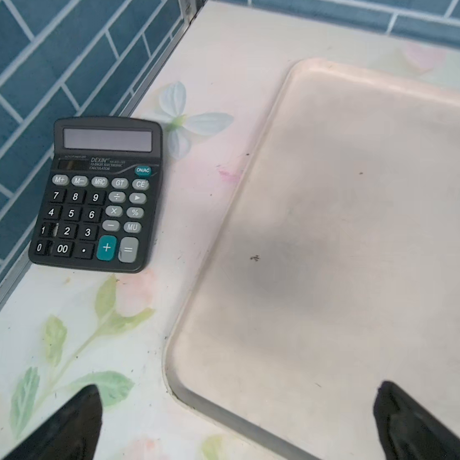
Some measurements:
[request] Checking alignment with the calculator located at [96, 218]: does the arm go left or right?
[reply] Left
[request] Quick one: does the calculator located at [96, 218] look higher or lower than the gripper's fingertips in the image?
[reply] Higher
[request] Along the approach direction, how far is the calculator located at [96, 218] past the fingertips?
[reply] Approximately 191 millimetres
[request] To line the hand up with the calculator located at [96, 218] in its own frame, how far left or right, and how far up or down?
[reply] Left: 135 millimetres / down: 23 millimetres
